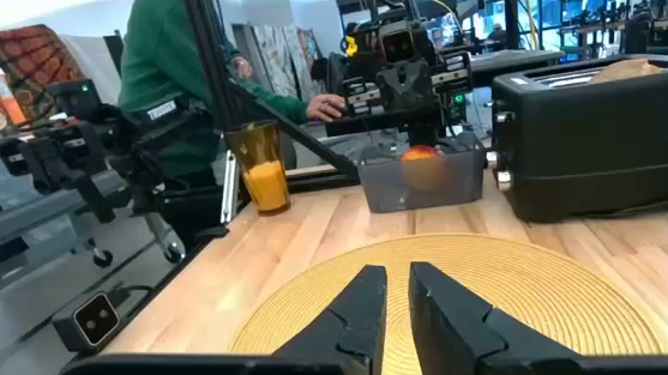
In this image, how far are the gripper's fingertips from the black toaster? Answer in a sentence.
That's about 44.1 cm.
